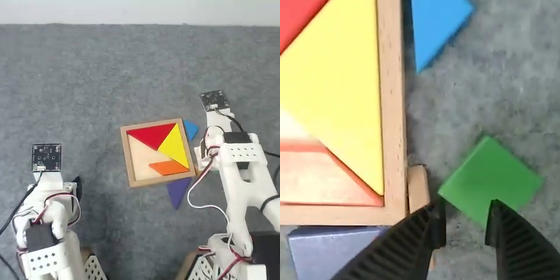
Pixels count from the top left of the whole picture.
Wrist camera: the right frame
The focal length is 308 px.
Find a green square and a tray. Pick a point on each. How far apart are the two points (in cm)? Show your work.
Green square: at (491, 175), depth ≈ 14.0 cm
Tray: at (391, 99), depth ≈ 12.9 cm
Gap in the image plane ≈ 5.4 cm
Depth gap = 14.0 - 12.9 = 1.1 cm
Straight-line distance = sqrt(gap in the image plane^2 + depth gap^2) = sqrt(5.4^2 + 1.1^2) = 5.5 cm
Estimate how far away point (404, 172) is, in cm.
13.8
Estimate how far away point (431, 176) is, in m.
0.148
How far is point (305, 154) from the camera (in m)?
0.135
